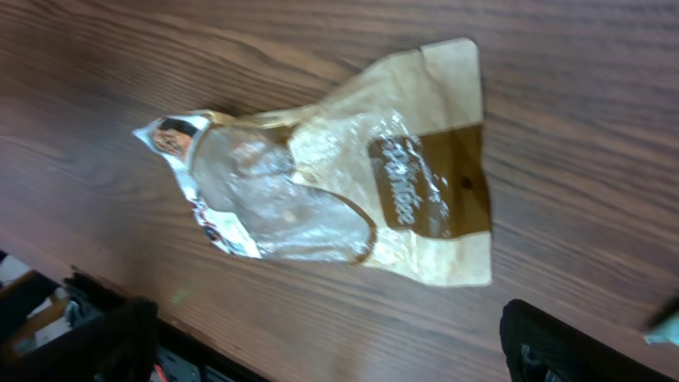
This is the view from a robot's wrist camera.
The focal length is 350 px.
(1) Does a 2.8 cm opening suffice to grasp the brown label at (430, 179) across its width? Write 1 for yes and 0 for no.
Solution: 0
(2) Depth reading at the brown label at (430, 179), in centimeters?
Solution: Looks like 19.7 cm.
